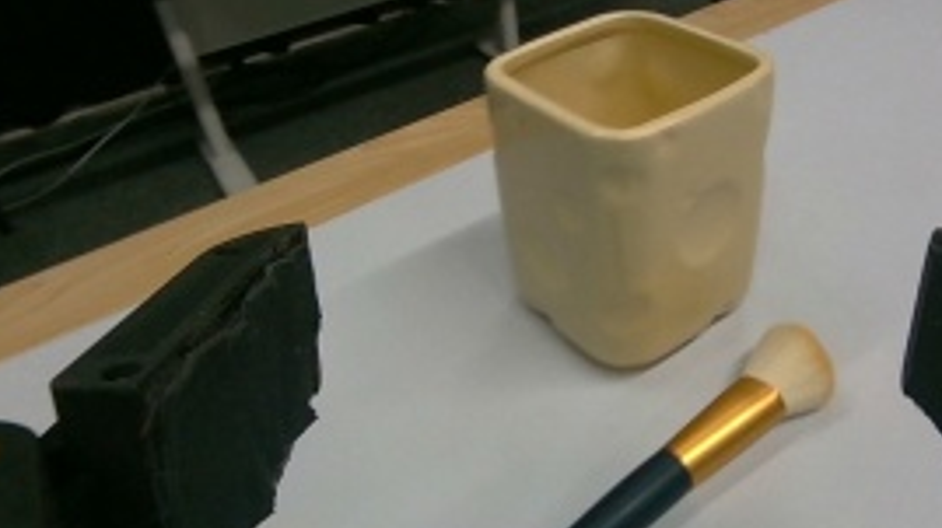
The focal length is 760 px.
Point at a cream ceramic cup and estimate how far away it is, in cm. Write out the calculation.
Location: (628, 99)
Edge pixels: (630, 12), (630, 365)
Size in pixels = 365 - 12 = 353 px
Actual size: about 14.1 cm
Depth = focal length * actual size / size in pixels = 760 * 14.1 / 353 = 30.4 cm
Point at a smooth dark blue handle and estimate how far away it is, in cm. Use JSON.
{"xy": [642, 498], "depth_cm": 24.2}
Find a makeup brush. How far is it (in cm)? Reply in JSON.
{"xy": [782, 389], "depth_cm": 26.8}
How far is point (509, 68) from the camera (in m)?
0.28
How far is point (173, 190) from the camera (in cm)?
165.3
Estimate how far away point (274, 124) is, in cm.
182.0
